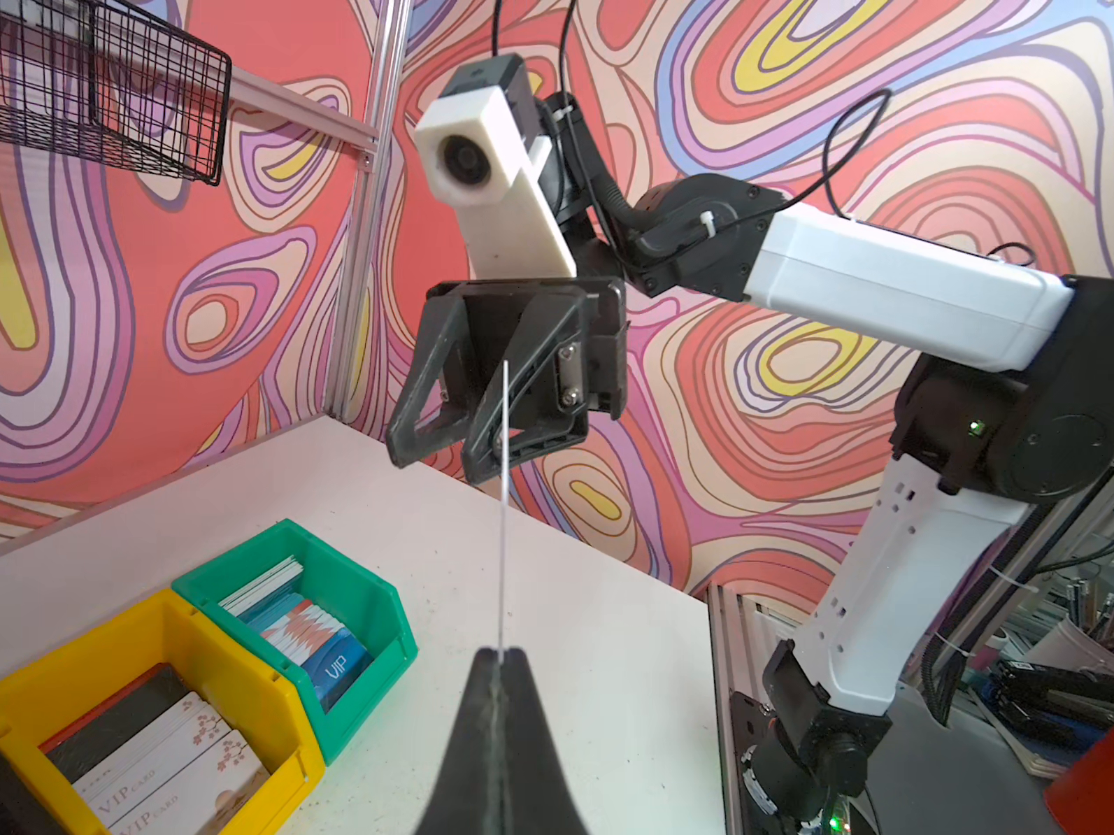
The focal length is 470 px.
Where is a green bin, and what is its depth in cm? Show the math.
Position in the image: (350, 592)
Edge pixels: (243, 543), (381, 698)
Apparent size = sqrt((381 - 243)^2 + (698 - 543)^2) = 208 px
True size: about 18.6 cm
Distance = focal length * true size / apparent size = 470 * 18.6 / 208 = 42.0 cm
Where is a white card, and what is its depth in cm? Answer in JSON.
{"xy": [191, 808], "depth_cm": 31.5}
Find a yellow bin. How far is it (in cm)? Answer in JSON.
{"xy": [56, 689], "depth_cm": 32.1}
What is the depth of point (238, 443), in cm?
74.6
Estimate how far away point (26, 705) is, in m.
0.31
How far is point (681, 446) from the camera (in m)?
0.71
